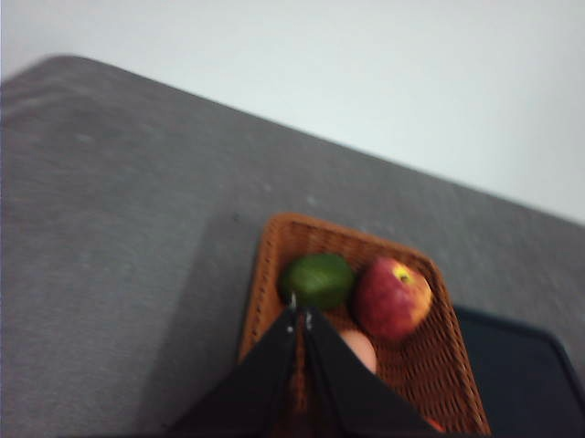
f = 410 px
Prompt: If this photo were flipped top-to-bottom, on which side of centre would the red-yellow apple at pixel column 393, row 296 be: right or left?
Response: right

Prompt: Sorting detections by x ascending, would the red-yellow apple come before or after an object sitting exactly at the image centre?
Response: after

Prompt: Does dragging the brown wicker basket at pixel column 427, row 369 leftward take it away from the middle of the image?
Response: no

